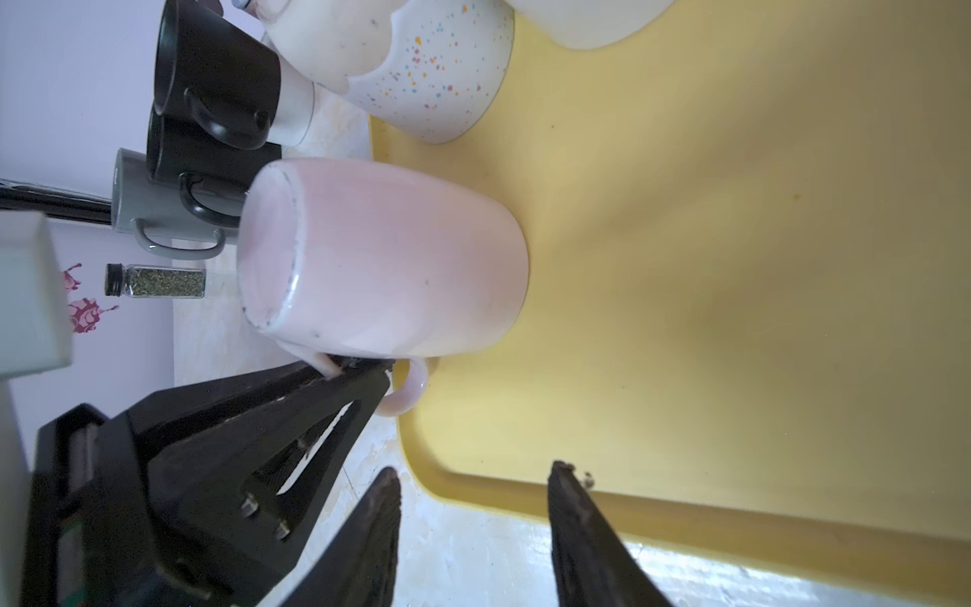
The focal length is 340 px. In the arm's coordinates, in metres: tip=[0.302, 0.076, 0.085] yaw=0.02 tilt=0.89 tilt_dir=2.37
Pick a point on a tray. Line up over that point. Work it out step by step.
Tray: pixel (737, 264)
Going straight down, the gripper lands at: (574, 426)
Offset right in the picture ≈ 0.061 m
Offset up in the picture ≈ 0.059 m
Picture right, in the arm's axes = (cos(yaw), sin(yaw)) = (cos(0.02), sin(0.02)) = (1.000, 0.020)
Picture up, in the arm's axes = (-sin(yaw), cos(yaw)) = (-0.020, 1.000)
Move = offset right · picture right + offset up · picture up = 0.061 · (1.000, 0.020) + 0.059 · (-0.020, 1.000) = (0.060, 0.060) m
New position = tip + move = (0.302, 0.076) + (0.060, 0.060) = (0.362, 0.136) m
Distance to move = √(0.060² + 0.060²) = 0.085 m
Lined up before the move (within 0.02 m)? 0.085 ≥ 0.02, so no
